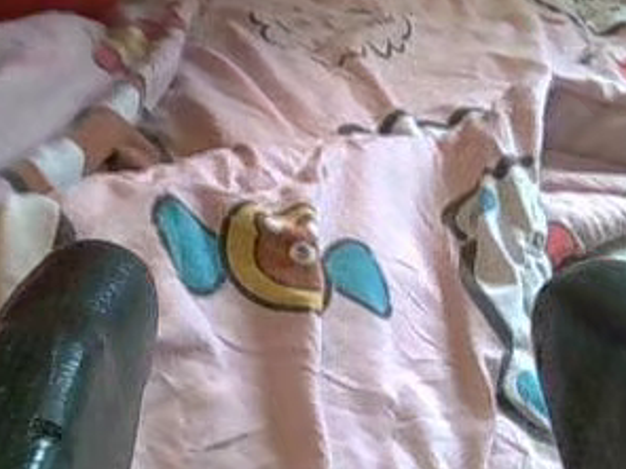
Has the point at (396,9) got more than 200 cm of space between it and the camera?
nope

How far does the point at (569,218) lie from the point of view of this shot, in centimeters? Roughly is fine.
61 cm or so.

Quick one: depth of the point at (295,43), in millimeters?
About 782 mm from the camera.

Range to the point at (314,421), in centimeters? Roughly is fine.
Approximately 38 cm.

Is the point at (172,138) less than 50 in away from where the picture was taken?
yep

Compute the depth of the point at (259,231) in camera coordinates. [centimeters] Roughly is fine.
I'd estimate 43 cm.

